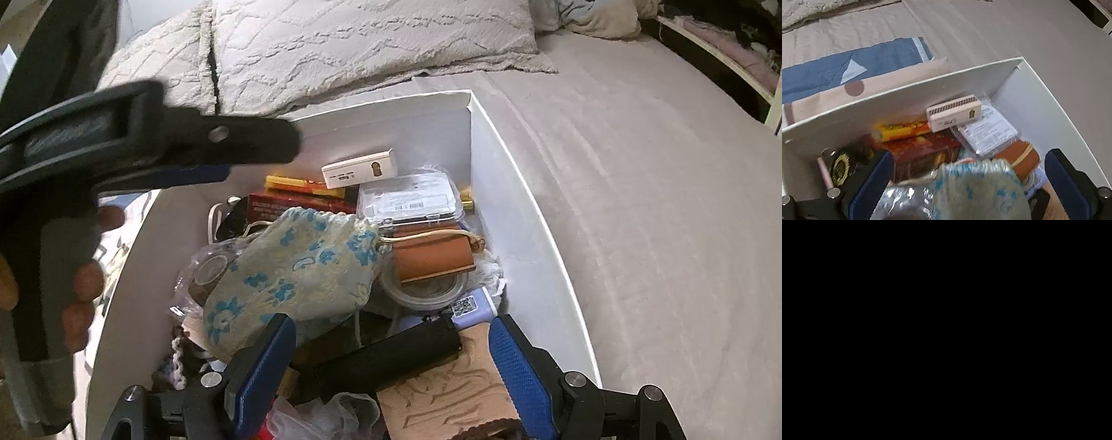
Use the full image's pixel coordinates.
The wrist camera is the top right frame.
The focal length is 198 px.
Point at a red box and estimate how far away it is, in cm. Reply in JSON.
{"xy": [918, 152], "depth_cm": 17.1}
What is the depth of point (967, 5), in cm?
47.5
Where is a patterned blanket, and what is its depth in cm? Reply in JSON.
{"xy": [808, 81], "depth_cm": 20.8}
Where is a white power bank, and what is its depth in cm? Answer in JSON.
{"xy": [953, 112], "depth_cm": 19.7}
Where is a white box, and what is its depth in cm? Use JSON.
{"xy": [937, 84], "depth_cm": 17.5}
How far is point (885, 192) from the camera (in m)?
0.141
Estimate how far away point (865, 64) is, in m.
0.256
